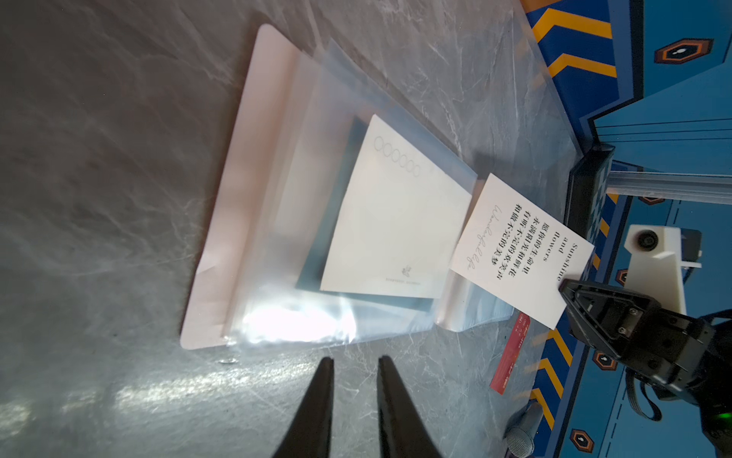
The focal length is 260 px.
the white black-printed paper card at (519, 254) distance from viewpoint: 25.5 centimetres
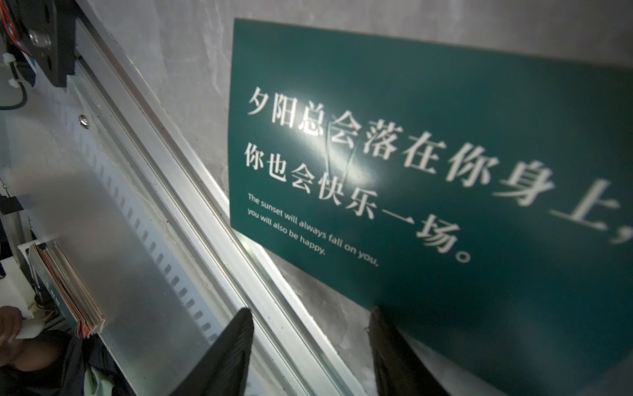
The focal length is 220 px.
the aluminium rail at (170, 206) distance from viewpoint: 15.4 centimetres
